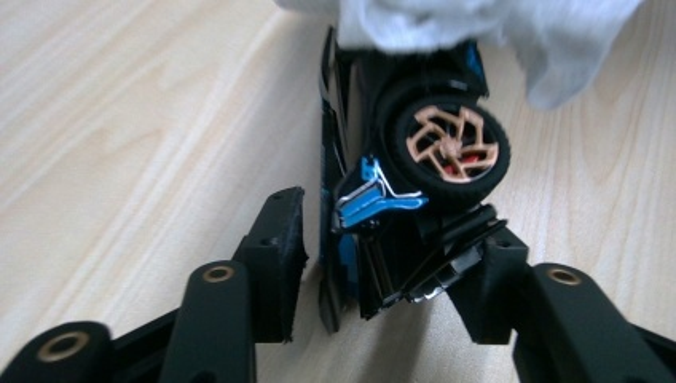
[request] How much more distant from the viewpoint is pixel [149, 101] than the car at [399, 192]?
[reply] 0.074 m.
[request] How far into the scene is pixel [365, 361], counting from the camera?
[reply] 0.104 m.
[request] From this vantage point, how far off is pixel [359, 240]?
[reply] 0.079 m.
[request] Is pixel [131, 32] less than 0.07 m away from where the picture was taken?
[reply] No.
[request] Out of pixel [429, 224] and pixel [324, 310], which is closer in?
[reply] Pixel [429, 224].
